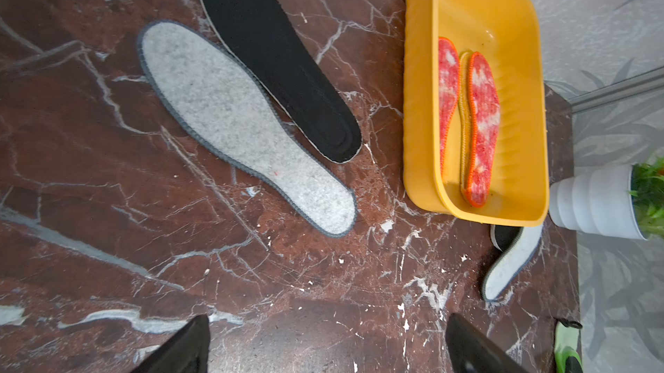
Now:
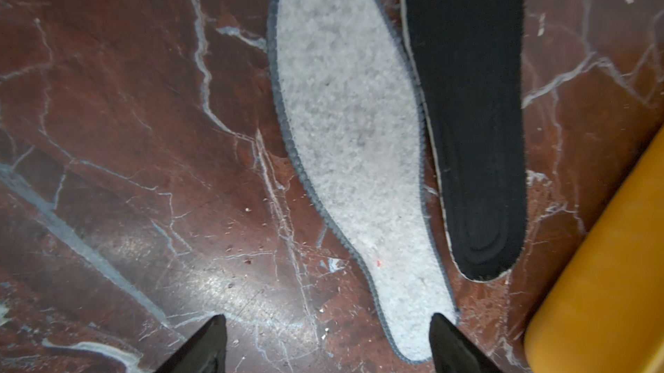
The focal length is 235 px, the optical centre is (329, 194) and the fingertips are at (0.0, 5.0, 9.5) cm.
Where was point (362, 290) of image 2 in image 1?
[280, 201]
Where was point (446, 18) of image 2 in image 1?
[244, 31]
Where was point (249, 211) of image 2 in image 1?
[177, 177]
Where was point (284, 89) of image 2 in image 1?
[167, 96]
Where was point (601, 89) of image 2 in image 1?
[359, 36]
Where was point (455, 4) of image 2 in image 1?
[245, 23]
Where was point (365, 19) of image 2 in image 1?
[197, 46]
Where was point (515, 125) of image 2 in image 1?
[315, 69]
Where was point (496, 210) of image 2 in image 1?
[335, 119]
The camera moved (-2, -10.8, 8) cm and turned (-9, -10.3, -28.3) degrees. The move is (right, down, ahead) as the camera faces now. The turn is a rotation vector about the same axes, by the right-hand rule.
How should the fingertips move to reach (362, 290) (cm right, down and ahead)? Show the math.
Match in image 1: (280, 201)
Lens distortion: small
Corrected for the turn = (280, 201) rotated by (9, 10.3, 28.3) degrees = (332, 152)
Shift in y = 152 − 290 = -138 px
Pixels from centre = 152 − 194 = -42 px
Depth = (focal length × move down − pixels from centre × move ahead) / shift = (235 × (-10.8) − (-42) × 8) / (-138) = (-2538 − (-336)) / (-138) = -2202 / (-138) = 16.0 cm
Right of the camera ≈ 2.3 cm
Down from the camera ≈ 6.1 cm
Offset = (right, down, depth) − fingertips = (2.3, 6.1, 16.0) − (0.0, 5.0, 9.5) = (2.3, 1.1, 6.5) cm
If I closed now, would that point be between the fingertips? no
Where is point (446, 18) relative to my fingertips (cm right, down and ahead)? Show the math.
Match in image 1: (244, 31)
Lens distortion: small, but non-square pixels can throw off triangulation
Estimated depth ≈ 13.1 cm
Right of the camera ≈ 6.6 cm
Down from the camera ≈ -9.2 cm
Offset = (right, down, depth) − fingertips = (6.6, -9.2, 13.1) − (0.0, 5.0, 9.5) = (6.6, -14.2, 3.6) cm
If I closed now, would that point be between the fingertips? no
